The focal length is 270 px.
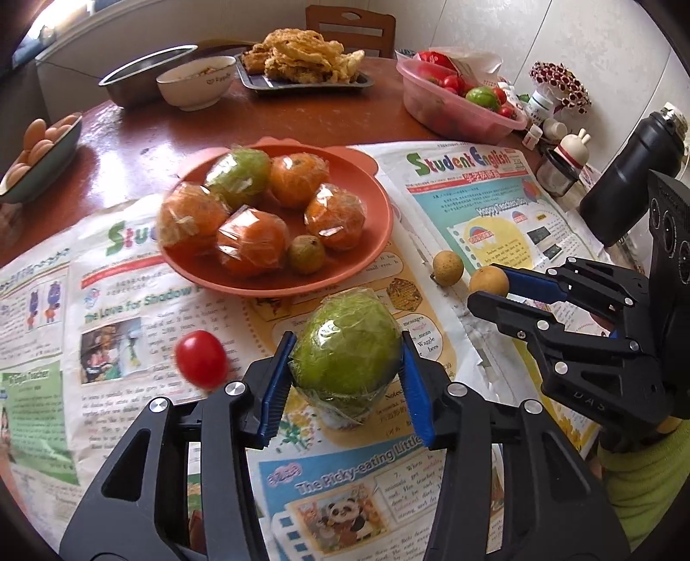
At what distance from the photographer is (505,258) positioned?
0.209m

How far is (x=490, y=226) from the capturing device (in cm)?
22.6

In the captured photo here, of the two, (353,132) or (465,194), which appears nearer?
(465,194)

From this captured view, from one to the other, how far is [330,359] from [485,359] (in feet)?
0.408

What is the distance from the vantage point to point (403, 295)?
0.171 meters

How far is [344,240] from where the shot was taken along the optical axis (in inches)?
6.18

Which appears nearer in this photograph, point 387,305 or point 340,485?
point 340,485

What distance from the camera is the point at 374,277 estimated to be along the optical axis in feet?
0.570

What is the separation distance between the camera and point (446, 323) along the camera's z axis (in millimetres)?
165

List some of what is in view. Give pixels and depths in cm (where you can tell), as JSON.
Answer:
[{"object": "red cherry tomato", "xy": [202, 359], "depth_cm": 10.9}, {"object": "wrapped green fruit", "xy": [238, 169], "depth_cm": 15.2}, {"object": "black bottle", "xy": [635, 173]}, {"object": "small brownish fruit", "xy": [306, 254], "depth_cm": 14.9}, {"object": "orange plate", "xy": [370, 247], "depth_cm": 16.3}, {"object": "plastic-wrapped green fruit", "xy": [346, 343], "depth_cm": 9.2}]

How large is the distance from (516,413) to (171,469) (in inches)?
4.12

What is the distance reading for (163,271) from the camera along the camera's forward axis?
146 millimetres

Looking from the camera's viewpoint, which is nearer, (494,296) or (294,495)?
(294,495)

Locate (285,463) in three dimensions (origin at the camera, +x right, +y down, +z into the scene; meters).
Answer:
(-0.030, 0.094, 0.108)

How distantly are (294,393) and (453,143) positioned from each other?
1.005ft

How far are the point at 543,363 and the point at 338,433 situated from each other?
0.359 ft

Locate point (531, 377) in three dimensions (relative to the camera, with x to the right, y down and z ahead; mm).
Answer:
(140, 76, 153)

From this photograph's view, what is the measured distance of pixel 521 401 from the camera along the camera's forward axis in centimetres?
14.3
